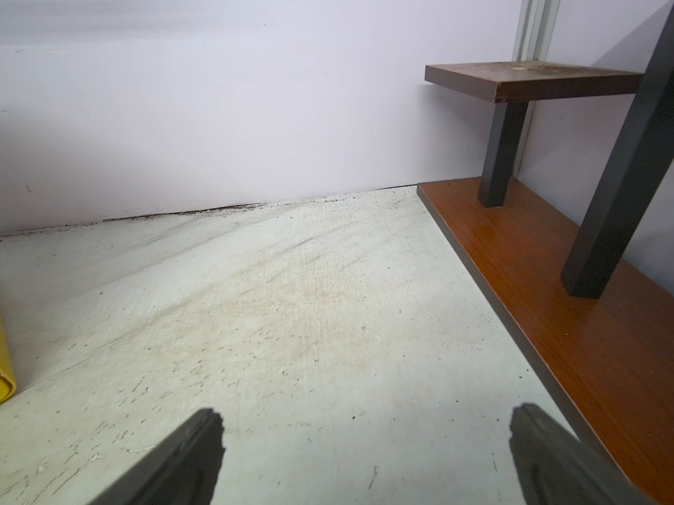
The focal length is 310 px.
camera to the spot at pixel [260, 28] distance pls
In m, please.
roughly 0.354m
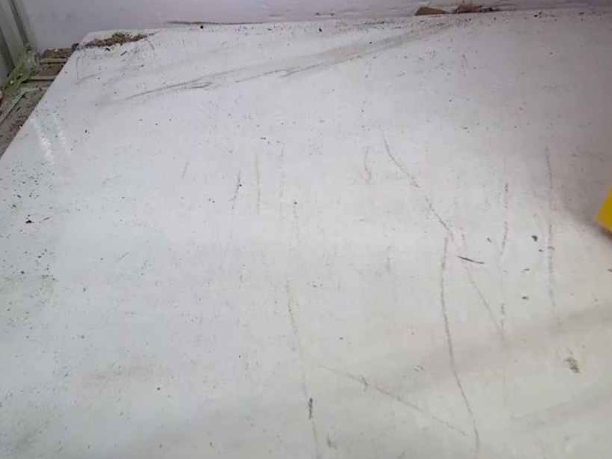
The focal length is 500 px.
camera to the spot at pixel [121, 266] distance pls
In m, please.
roughly 0.236m
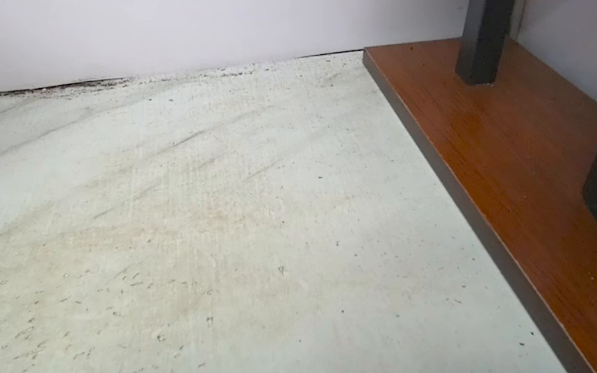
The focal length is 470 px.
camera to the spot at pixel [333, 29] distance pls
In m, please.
roughly 0.461m
